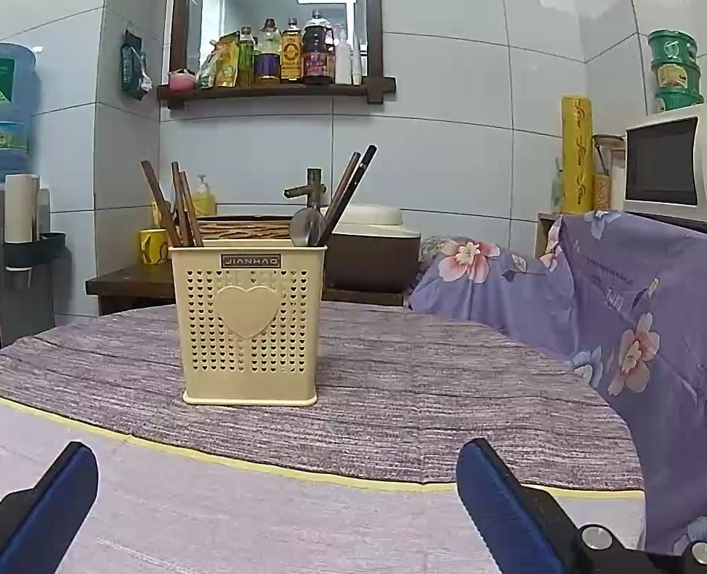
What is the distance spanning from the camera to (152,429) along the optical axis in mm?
354

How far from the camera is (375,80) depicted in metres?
1.309

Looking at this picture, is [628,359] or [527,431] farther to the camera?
[628,359]

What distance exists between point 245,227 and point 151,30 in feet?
2.874

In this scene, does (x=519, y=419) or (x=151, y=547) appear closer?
(x=151, y=547)

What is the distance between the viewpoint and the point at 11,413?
335mm

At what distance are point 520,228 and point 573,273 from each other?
1.200ft

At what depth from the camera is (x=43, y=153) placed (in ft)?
3.303

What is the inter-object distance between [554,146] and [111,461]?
1536mm

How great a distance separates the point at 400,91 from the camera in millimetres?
1365

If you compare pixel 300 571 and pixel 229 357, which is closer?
pixel 300 571

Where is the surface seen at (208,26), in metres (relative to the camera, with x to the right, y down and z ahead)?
(-0.469, -0.934, 1.335)

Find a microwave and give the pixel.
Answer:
(684, 158)

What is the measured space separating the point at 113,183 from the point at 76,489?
4.153 feet

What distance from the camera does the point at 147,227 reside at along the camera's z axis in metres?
1.348

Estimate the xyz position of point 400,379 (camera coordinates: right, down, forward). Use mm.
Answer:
(55, 104, 505)

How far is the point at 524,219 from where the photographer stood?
4.706 ft

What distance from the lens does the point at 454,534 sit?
0.251 m
